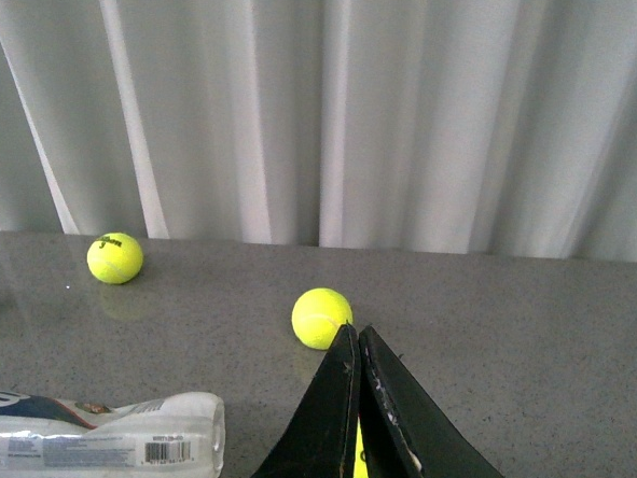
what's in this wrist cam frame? Yellow-green tennis balls and a clear plastic package with a barcode label on a dark speckled surface, with black gripper fingers in front and a pale curtain behind.
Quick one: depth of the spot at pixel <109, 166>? It's about 67.2cm away.
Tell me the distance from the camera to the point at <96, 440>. It's 29.7cm away.
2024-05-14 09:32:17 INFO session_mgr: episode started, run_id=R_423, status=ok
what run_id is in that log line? The run_id is R_423.
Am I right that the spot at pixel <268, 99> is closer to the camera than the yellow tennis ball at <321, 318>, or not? No.
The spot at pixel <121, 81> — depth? That's 55.1cm.
